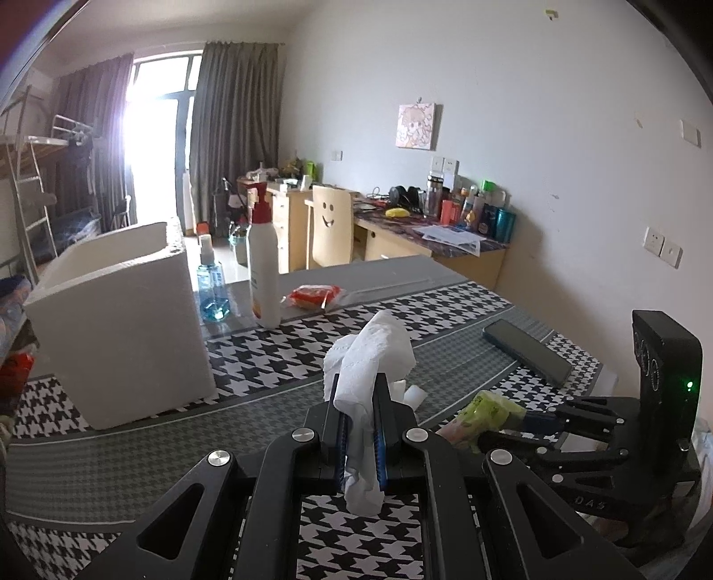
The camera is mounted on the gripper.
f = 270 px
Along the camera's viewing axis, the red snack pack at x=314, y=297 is 42.7 cm out.
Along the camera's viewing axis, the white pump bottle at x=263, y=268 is 33.2 cm out.
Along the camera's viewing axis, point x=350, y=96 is 174.1 cm out.
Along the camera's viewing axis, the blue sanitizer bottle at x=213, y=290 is 35.7 cm out.
